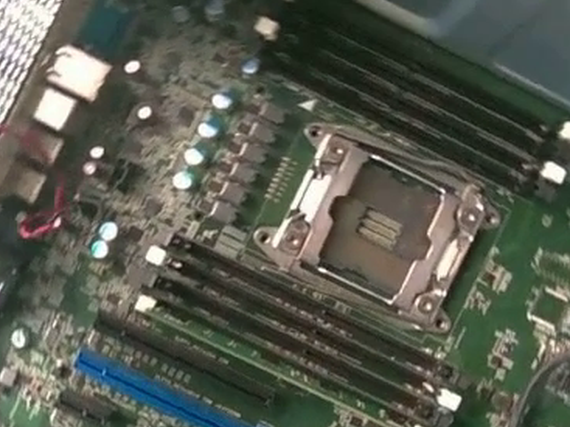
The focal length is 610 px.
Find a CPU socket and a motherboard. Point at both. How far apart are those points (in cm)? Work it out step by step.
CPU socket: pixel (381, 225), depth ≈ 29.4 cm
Motherboard: pixel (331, 236), depth ≈ 29.1 cm
Gap in the image plane ≈ 2.5 cm
Depth gap = 29.4 - 29.1 = 0.3 cm
Distance = sqrt(gap in the image plane^2 + depth gap^2) = sqrt(2.5^2 + 0.3^2) = 2.5 cm
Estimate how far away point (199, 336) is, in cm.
28.3
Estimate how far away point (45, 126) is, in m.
0.267
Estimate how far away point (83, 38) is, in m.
0.275
